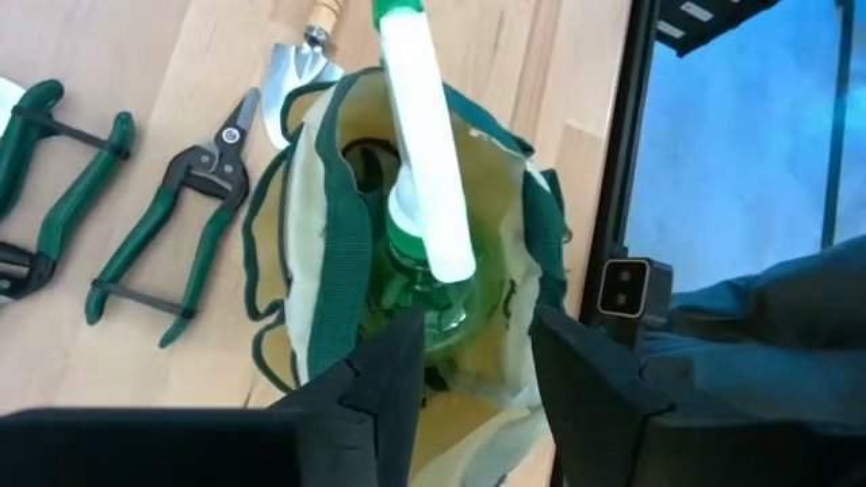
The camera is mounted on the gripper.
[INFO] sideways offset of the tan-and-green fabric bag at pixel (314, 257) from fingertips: 5.8 centimeters to the left
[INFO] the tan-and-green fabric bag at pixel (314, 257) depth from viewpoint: 17.2 centimeters
